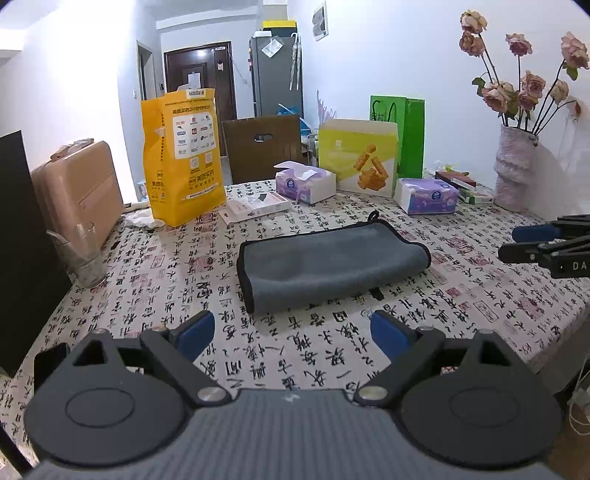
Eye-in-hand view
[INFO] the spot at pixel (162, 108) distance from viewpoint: 49 centimetres.
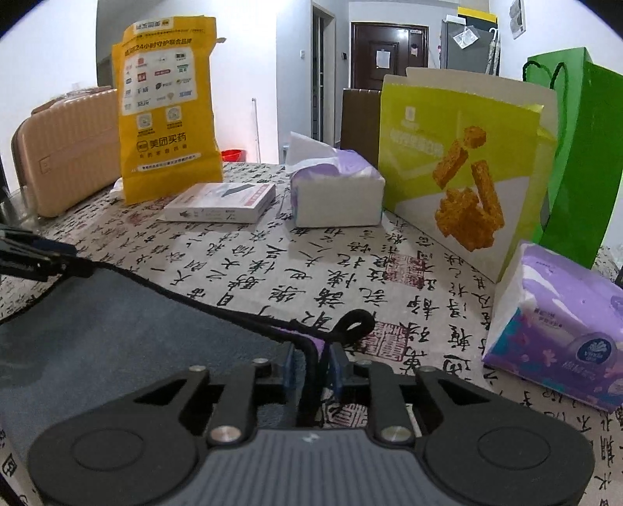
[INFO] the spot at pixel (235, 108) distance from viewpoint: 247 centimetres.
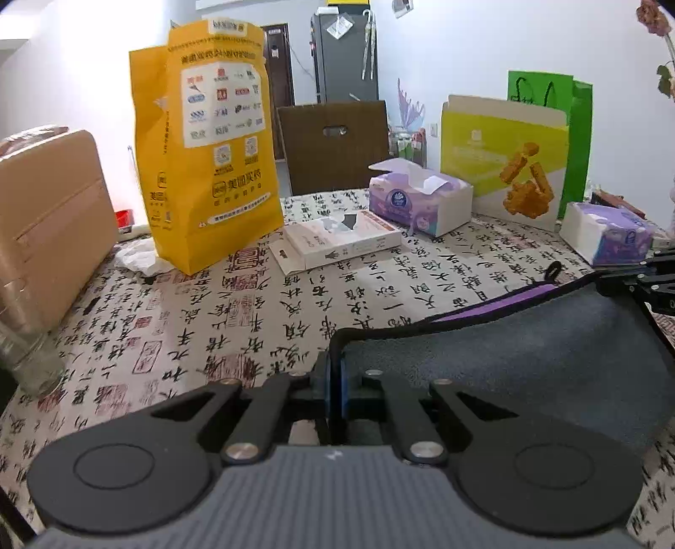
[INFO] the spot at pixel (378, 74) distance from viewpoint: 253 centimetres.
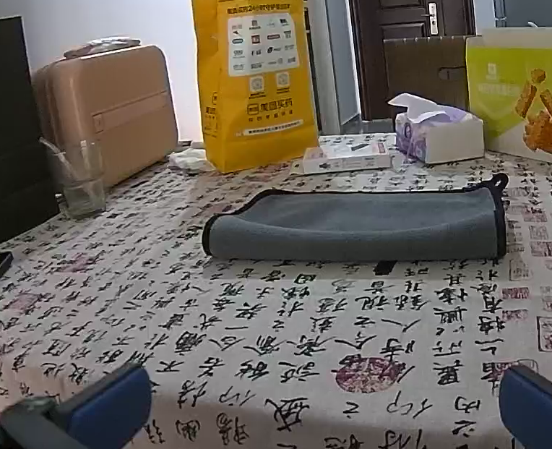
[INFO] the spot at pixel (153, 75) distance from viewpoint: 101 centimetres.
